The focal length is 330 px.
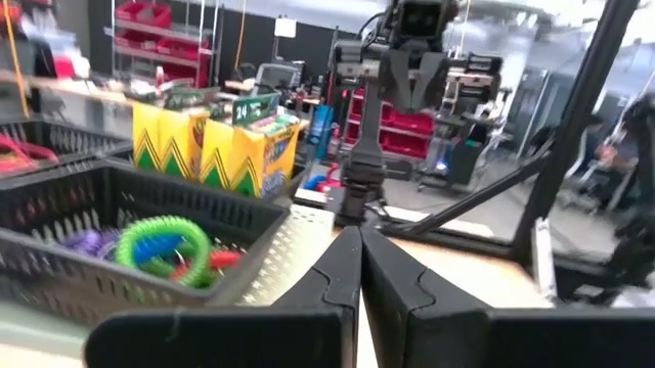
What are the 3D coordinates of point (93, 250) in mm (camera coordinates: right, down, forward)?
(-134, 36, 186)

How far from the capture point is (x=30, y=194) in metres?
0.199

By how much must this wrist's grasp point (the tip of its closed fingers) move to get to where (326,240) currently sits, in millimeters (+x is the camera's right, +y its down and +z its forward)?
(-13, 32, 204)

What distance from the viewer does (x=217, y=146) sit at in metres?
0.257

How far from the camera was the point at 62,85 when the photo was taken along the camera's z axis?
6.501 ft

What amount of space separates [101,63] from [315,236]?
4.704 m

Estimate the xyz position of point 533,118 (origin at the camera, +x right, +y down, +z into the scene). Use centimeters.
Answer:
(249.3, -84.7, 402.6)

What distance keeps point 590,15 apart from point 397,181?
2852 mm

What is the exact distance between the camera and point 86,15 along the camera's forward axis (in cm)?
378.7

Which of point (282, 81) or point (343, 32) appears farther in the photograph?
point (343, 32)

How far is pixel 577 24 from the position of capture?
3754mm

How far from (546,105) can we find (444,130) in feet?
4.263

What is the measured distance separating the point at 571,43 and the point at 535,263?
4.379m

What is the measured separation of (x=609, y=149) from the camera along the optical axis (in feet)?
11.878

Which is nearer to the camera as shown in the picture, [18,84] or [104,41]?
[18,84]

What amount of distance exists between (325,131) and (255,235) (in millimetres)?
3474

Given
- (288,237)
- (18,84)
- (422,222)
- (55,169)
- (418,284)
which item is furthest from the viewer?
(18,84)

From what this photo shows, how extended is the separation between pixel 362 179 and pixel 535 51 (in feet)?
14.213

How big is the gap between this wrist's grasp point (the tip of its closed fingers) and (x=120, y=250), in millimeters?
134

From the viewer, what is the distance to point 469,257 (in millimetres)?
681

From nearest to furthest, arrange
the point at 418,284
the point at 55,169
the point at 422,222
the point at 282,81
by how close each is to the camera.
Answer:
1. the point at 418,284
2. the point at 55,169
3. the point at 422,222
4. the point at 282,81

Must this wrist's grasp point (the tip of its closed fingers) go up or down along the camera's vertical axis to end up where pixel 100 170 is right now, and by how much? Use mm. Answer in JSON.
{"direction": "up", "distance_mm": 32}

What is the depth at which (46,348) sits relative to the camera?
0.165 m

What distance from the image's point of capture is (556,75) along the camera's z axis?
391.3 centimetres

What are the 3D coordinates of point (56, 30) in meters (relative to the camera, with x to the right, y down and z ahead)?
(-1.902, -1.093, 2.282)

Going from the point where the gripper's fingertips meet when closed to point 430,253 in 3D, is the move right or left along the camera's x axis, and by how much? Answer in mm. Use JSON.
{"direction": "right", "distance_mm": 192}

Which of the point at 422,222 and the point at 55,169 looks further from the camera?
the point at 422,222
